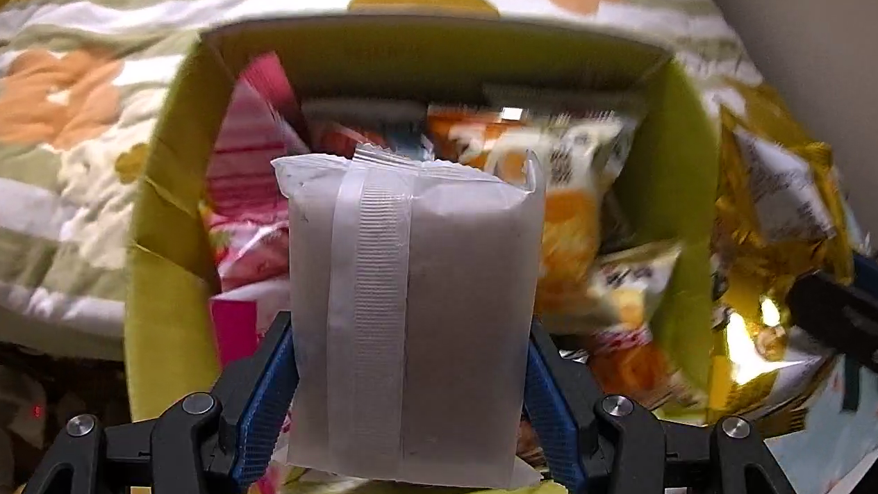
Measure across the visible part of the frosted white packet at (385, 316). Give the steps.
Actual size ≈ 5.8 cm
Edge pixels: (290, 312), (530, 323)
Apparent size = √((530 - 290)² + (323 - 312)²) = 240 px
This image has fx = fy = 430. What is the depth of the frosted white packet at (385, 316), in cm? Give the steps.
Depth = focal length × actual size / apparent size = 430 × 5.8 / 240 = 10.4 cm
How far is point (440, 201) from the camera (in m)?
0.099
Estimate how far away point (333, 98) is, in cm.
23.5
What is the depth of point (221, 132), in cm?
18.7
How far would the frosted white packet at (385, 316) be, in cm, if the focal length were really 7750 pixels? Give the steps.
Depth = focal length × actual size / apparent size = 7750 × 5.8 / 240 = 187.3 cm
